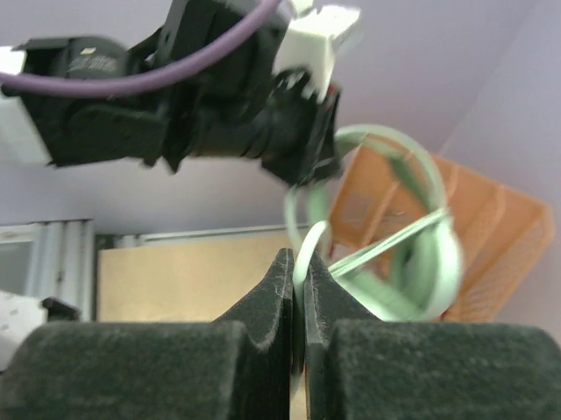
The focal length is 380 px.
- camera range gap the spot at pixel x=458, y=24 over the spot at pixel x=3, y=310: 24cm
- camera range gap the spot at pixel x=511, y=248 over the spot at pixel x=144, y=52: 38cm
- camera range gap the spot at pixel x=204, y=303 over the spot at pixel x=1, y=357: 26cm
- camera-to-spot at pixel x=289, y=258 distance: 13cm
